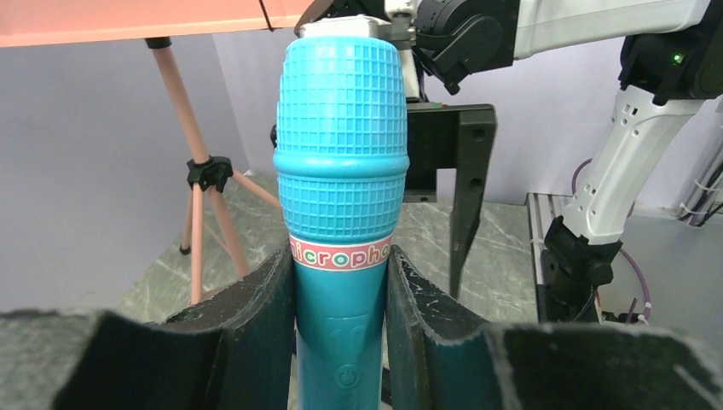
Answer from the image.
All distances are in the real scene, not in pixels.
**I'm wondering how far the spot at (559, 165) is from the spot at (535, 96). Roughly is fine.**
~6 in.

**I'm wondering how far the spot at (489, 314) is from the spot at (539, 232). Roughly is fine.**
~9 in.

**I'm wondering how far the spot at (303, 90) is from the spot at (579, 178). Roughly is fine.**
~32 in.

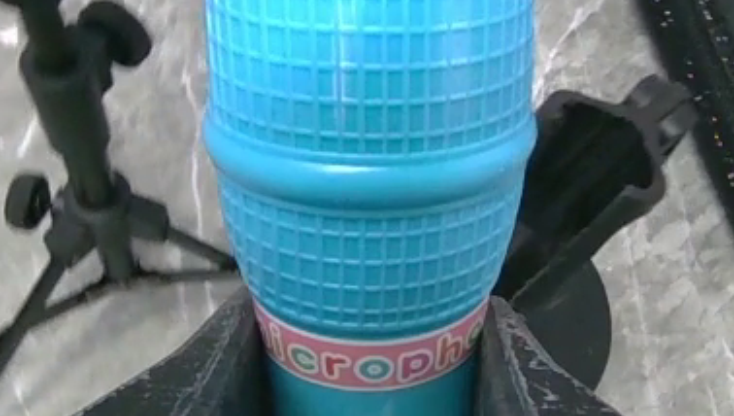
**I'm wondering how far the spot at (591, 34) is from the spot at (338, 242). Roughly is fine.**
~16 in.

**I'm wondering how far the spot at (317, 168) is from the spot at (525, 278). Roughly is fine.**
~6 in.

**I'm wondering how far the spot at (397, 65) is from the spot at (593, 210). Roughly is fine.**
~6 in.

